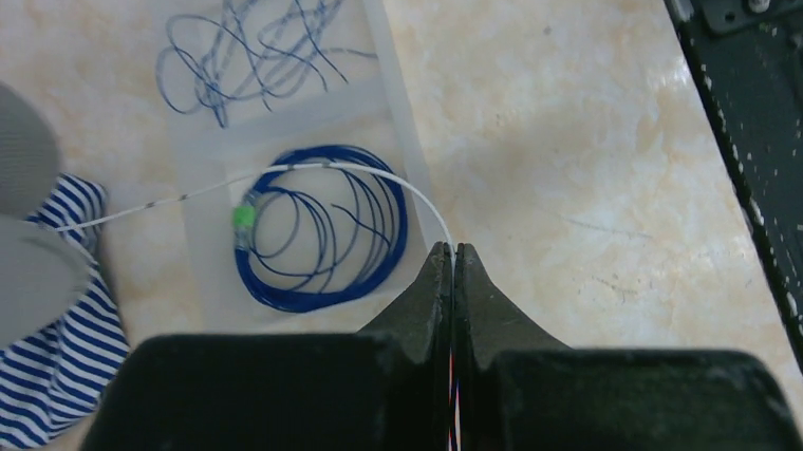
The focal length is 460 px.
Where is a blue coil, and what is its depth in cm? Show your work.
Pixel: (387, 207)
Edges: (235, 244), (407, 236)
Size in pixels = √((407 - 235)² + (244 - 236)²) = 172 px
Actual size ≈ 13.9 cm
Depth = focal length · actual size / size in pixels = 460 · 13.9 / 172 = 37.2 cm
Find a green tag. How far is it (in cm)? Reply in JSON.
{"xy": [244, 212], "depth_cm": 36.0}
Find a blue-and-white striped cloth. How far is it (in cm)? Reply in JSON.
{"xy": [60, 363], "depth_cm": 35.8}
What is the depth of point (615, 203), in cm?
32.6
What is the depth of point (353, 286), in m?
0.35
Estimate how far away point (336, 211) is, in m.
0.36
